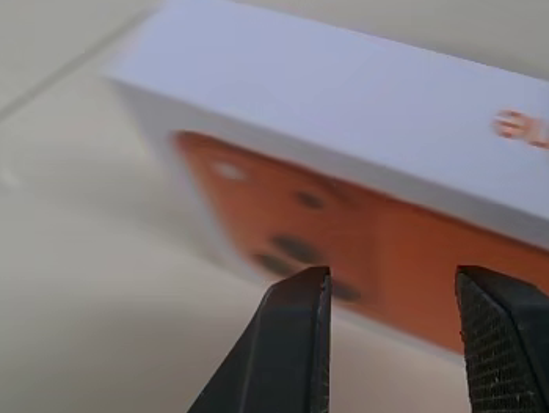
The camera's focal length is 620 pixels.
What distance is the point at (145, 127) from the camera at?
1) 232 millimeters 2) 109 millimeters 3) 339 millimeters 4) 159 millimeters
4) 159 millimeters
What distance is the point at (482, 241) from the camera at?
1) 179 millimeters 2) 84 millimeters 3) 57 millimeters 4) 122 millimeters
4) 122 millimeters
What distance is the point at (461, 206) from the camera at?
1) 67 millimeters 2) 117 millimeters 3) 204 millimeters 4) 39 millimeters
2) 117 millimeters
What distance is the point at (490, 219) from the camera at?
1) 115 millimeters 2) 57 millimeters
1) 115 millimeters
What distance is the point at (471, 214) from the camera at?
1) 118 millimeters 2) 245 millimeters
1) 118 millimeters
